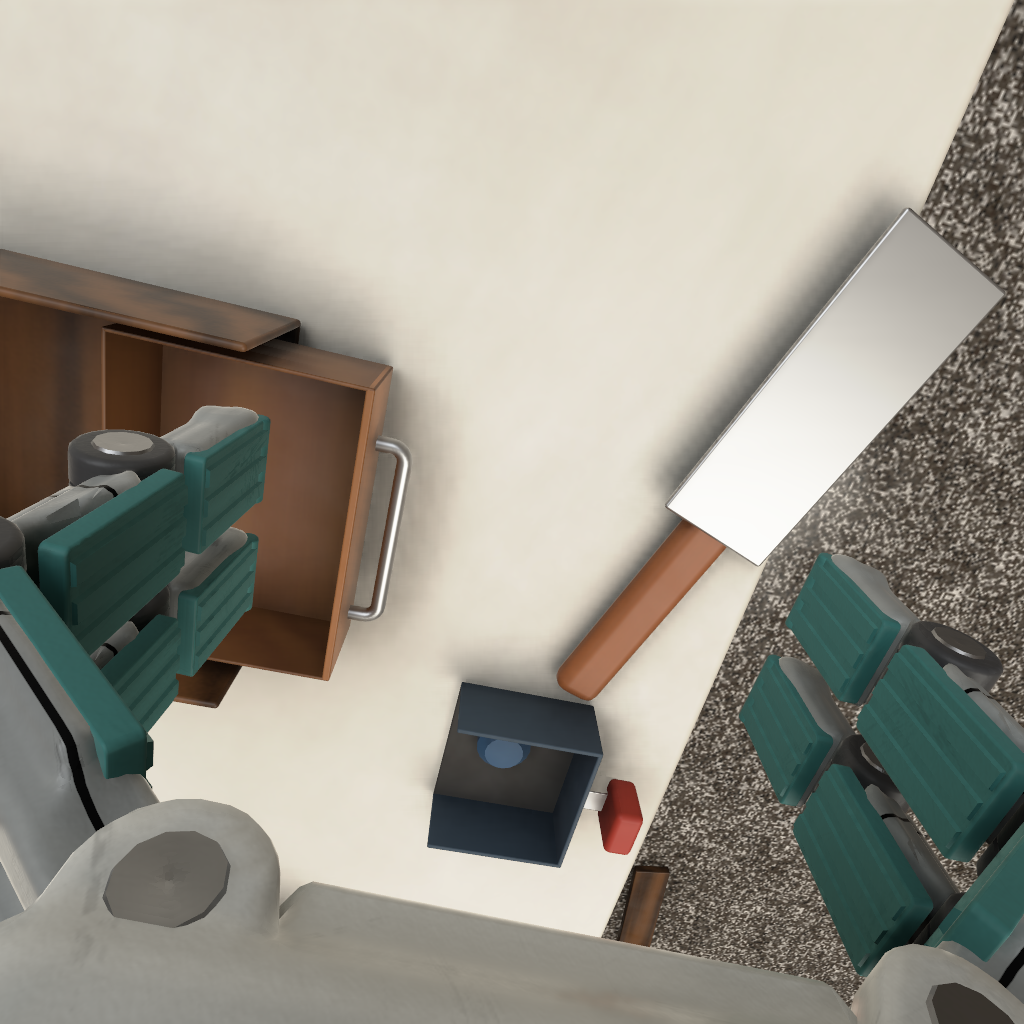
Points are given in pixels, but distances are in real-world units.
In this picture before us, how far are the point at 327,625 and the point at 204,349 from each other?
0.180 metres

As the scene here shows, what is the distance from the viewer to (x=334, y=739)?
0.441m

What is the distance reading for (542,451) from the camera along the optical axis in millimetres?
363

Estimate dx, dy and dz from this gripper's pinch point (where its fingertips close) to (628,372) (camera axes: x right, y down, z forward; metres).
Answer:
(0.059, -0.090, 0.199)

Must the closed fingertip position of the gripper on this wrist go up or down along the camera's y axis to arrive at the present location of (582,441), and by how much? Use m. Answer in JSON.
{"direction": "up", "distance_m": 0.054}

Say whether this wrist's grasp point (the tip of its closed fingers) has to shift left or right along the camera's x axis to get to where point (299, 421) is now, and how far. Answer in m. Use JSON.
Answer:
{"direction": "left", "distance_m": 0.117}

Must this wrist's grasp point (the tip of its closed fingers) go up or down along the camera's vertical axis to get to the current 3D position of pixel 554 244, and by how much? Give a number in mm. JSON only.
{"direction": "up", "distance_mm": 147}

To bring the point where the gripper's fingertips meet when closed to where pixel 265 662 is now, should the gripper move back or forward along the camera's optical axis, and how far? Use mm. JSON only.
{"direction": "forward", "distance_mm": 203}

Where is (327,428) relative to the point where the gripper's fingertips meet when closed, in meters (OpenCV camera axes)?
(-0.103, -0.060, 0.203)

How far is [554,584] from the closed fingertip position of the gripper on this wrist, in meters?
0.252

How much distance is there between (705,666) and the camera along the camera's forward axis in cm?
42.3

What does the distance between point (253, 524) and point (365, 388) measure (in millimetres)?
132

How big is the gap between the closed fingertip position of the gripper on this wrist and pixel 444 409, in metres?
0.220

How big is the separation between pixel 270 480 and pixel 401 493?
8.5 cm

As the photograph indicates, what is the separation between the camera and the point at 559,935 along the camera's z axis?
0.173 feet

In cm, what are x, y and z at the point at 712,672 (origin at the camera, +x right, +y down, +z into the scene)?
(13.1, 10.5, 42.5)

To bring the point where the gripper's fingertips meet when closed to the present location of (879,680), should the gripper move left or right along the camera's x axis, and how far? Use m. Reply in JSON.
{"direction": "right", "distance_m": 0.061}

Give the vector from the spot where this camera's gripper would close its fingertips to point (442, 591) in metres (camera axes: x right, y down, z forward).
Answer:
(-0.046, 0.033, 0.249)

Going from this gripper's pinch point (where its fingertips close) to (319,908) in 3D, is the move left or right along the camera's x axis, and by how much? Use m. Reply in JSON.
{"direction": "left", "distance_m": 0.018}

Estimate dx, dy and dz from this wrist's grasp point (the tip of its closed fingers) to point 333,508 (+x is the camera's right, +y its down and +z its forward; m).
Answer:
(-0.105, -0.017, 0.221)
